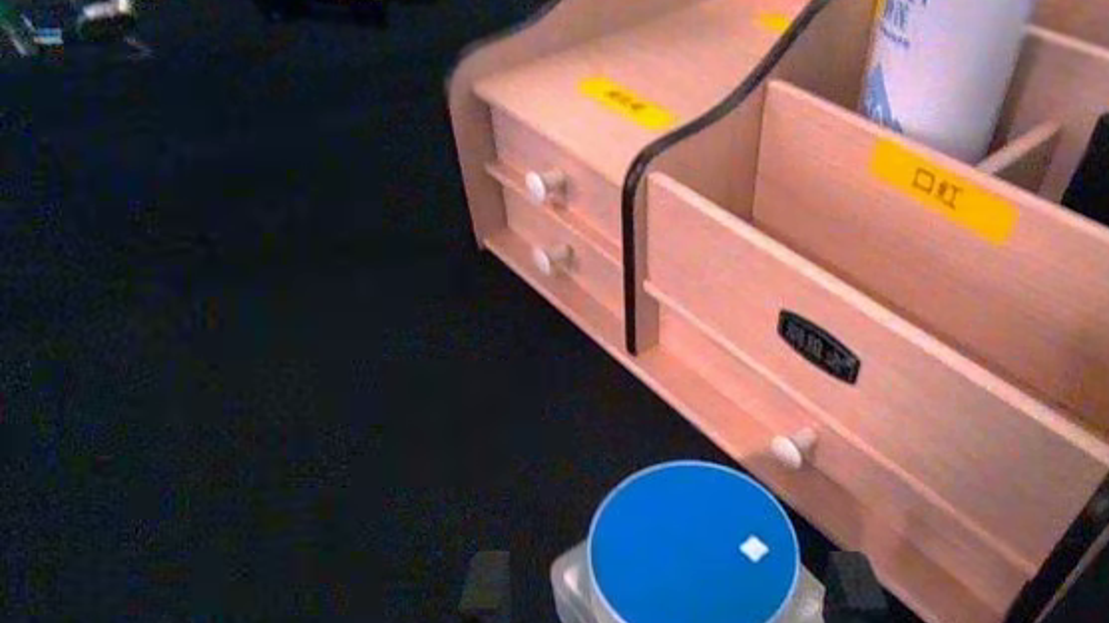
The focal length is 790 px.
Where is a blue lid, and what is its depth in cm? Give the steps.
Position in the image: (691, 546)
Opposite edges: (588, 554), (799, 554)
Span in pixels = 799 - 588 = 211 px
True span ≈ 5.3 cm
Depth = focal length × true span / span in pixels = 790 × 5.3 / 211 = 19.8 cm
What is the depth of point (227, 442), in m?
0.298
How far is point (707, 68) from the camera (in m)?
0.335
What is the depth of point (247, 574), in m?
0.258
